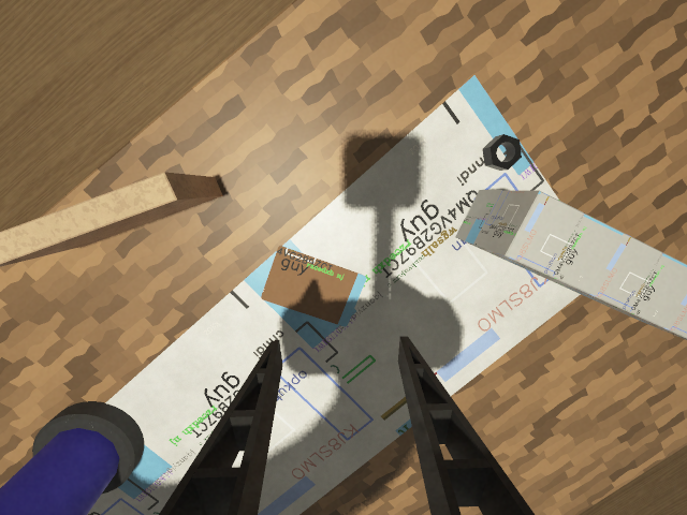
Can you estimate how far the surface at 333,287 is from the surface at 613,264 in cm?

21.3

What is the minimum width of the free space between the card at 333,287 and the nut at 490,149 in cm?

14.5

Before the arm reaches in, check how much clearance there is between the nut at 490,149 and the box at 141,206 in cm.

23.0

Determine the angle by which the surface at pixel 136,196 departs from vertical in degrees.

90

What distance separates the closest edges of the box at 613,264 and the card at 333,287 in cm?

9.0

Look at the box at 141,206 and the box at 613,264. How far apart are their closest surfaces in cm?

21.1

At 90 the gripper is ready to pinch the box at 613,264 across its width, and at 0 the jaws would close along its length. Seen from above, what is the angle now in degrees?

25

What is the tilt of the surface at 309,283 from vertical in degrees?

90

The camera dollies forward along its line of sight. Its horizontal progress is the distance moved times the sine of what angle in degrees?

13

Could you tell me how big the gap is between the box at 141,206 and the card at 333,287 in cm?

6.4

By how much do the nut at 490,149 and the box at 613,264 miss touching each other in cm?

2.1

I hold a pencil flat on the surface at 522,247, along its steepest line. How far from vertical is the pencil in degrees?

90

